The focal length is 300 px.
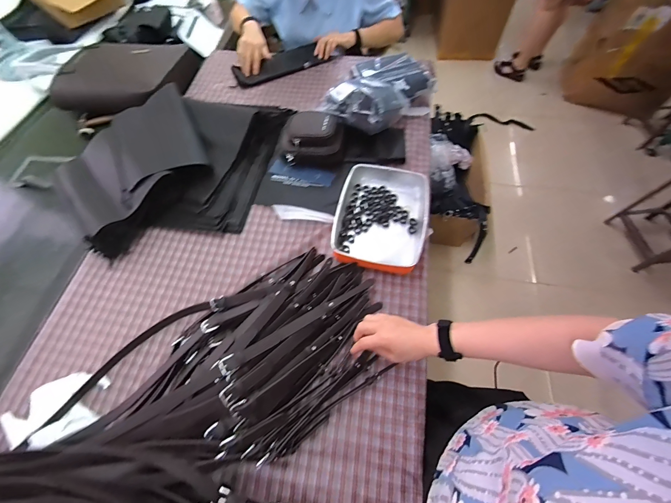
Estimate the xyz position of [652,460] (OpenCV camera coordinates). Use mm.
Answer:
(197, 130, 185)

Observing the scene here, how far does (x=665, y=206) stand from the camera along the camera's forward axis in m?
1.407

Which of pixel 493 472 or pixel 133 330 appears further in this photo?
pixel 133 330

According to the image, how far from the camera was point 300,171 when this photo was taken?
0.804 metres

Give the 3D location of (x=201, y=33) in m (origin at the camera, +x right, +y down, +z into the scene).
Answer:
(-0.493, -0.801, 1.093)

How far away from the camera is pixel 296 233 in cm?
71.7

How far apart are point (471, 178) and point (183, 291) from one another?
134.5 cm

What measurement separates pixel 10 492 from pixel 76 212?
53.9 centimetres

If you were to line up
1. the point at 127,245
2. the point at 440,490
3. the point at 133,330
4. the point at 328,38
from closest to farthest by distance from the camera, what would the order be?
the point at 440,490, the point at 133,330, the point at 127,245, the point at 328,38

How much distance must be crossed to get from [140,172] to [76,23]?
35.74 inches

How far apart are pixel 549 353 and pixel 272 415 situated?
1.386 ft

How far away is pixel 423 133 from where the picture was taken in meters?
0.842

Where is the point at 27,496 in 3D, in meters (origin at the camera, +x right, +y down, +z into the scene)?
(-0.455, 0.363, 0.439)

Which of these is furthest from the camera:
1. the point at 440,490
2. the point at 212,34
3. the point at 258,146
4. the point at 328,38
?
the point at 212,34

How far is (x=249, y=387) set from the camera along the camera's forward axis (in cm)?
48.9

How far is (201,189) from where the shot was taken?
2.462 ft

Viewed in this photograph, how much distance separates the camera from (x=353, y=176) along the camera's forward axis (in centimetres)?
75.4

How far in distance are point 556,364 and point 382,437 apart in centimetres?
29.9

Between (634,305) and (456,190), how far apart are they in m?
0.848

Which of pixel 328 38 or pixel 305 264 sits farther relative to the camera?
pixel 328 38

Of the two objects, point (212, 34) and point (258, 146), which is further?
point (212, 34)

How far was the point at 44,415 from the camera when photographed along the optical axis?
0.534 m

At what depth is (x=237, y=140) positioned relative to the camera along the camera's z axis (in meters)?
0.790
